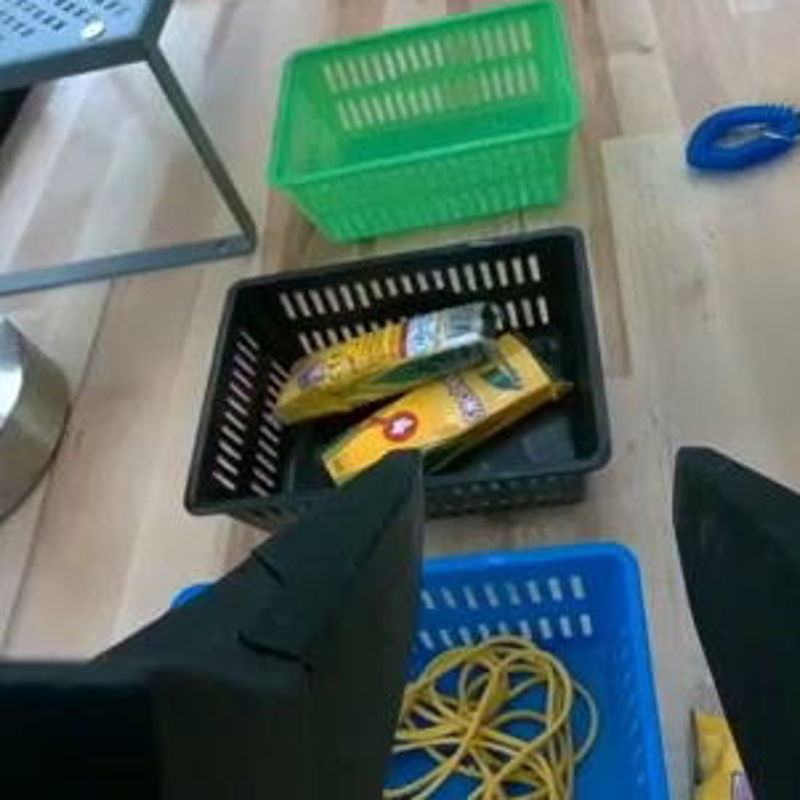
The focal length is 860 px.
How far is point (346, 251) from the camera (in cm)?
45.3
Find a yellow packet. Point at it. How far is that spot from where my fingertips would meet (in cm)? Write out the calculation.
Where the fingertips would meet: pixel (555, 480), depth ≈ 11.0 cm
Yellow packet: pixel (458, 410), depth ≈ 33.3 cm
Ahead = object depth - fingertip depth = 33.3 - 11.0 = 22.3 cm
Right of the fingertips ≈ -1.7 cm
Down from the fingertips ≈ 1.2 cm
Total distance = √(ahead² + right² + down²) = √(22.3² + (-1.7)² + 1.2²) = 22.4 cm
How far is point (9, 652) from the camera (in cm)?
34.9
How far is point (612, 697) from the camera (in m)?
0.286
